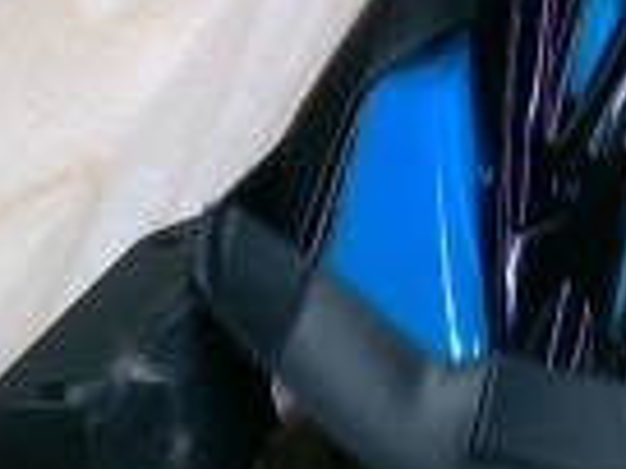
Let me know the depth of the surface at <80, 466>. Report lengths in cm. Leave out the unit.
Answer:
6.8
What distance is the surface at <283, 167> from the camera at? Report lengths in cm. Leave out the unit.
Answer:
8.3
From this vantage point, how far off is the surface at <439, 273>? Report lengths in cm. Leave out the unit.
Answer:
7.5
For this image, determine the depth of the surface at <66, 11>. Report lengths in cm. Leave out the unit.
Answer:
14.2
